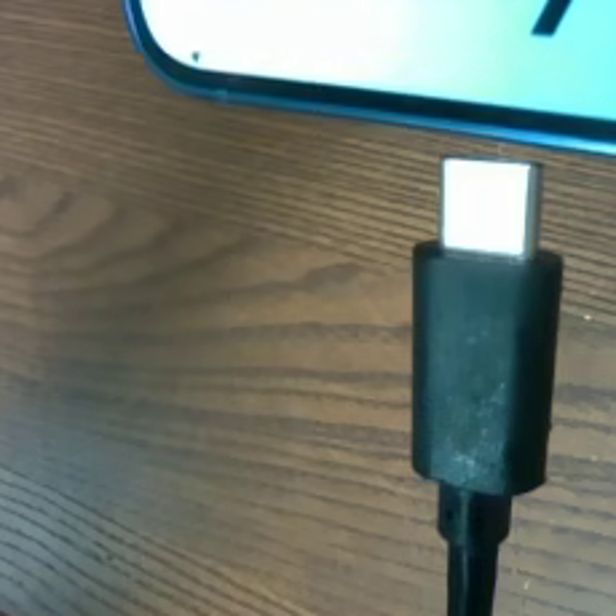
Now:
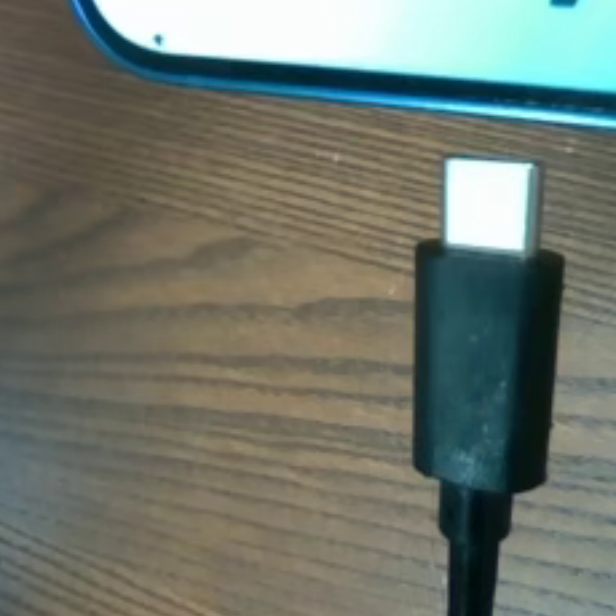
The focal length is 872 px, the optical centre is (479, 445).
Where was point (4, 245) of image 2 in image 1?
[134, 269]
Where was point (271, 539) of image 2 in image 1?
[364, 543]
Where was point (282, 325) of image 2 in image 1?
[383, 344]
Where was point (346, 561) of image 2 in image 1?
[434, 565]
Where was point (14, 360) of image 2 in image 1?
[138, 373]
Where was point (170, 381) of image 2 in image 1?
[277, 394]
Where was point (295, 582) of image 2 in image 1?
[385, 584]
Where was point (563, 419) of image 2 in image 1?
out of view
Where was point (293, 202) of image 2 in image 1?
[398, 232]
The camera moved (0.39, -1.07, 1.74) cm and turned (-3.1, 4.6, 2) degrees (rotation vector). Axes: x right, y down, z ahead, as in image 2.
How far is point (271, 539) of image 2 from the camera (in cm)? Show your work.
Match in image 1: (364, 543)
Lens distortion: small
Without the rotation = (364, 543) rotated by (3.1, -4.6, -2) degrees = (295, 502)
Shift in y = 502 - 539 = -37 px
Pixels from centre = 502 - 445 = 57 px
Depth = (focal length × move down - pixels from centre × move ahead) / shift = (872 × (-1.07) - 57 × 1.74) / (-37) = (-933.04 - 99.18) / (-37) = -1032.22 / (-37) = 27.9 cm
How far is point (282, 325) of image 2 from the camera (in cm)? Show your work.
Match in image 1: (383, 344)
Lens distortion: small
Without the rotation = (383, 344) rotated by (3.1, -4.6, -2) degrees = (306, 299)
Shift in y = 299 - 325 = -26 px
Pixels from centre = 299 - 445 = -146 px
Depth = (focal length × move down - pixels from centre × move ahead) / shift = (872 × (-1.07) - (-146) × 1.74) / (-26) = (-933.04 - (-254.04)) / (-26) = -679 / (-26) = 26.1 cm
